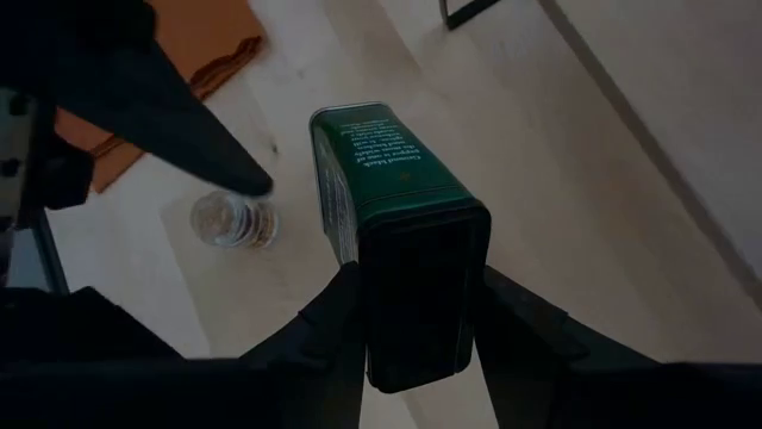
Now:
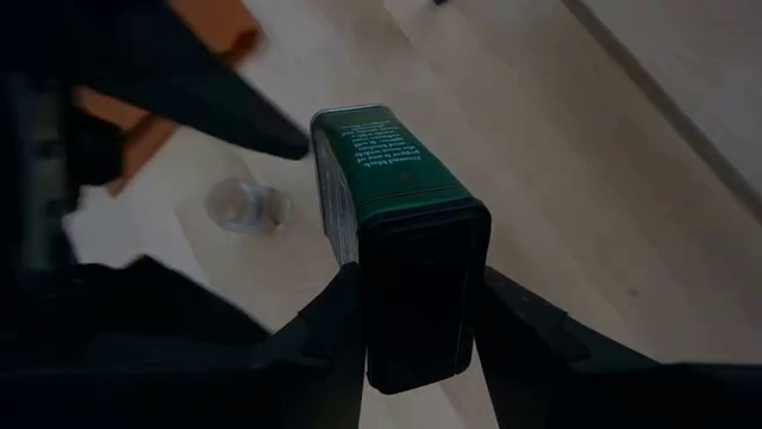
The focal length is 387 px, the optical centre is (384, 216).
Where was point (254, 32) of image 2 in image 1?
[259, 39]
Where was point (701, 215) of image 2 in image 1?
[704, 272]
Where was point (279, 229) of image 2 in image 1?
[266, 245]
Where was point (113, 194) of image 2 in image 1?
[99, 191]
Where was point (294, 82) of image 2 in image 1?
[294, 94]
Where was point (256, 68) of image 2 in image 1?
[256, 76]
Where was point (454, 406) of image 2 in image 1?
out of view
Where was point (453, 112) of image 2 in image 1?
[454, 141]
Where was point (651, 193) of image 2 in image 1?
[654, 245]
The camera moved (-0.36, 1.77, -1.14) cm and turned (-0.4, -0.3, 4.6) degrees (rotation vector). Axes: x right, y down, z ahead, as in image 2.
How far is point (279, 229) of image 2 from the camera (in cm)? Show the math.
In image 1: (266, 245)
Lens distortion: small
Corrected for the turn = (266, 245) rotated by (0.4, 0.3, -4.6) degrees = (271, 252)
Shift in y = 252 − 229 = 23 px
Pixels from centre = 252 − 216 = 36 px
Depth = (focal length × move down − pixels from centre × move ahead) ÷ shift = (387 × 1.77 − 36 × (-1.14)) ÷ 23 = (684.99 − (-41.04)) ÷ 23 = 726.03 ÷ 23 = 31.6 cm
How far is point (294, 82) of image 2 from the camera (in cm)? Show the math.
In image 1: (294, 94)
Lens distortion: small
Corrected for the turn = (294, 94) rotated by (0.4, 0.3, -4.6) degrees = (286, 99)
Shift in y = 99 − 82 = 17 px
Pixels from centre = 99 − 216 = -117 px
Depth = (focal length × move down − pixels from centre × move ahead) ÷ shift = (387 × 1.77 − (-117) × (-1.14)) ÷ 17 = (684.99 − 133.38) ÷ 17 = 551.61 ÷ 17 = 32.4 cm
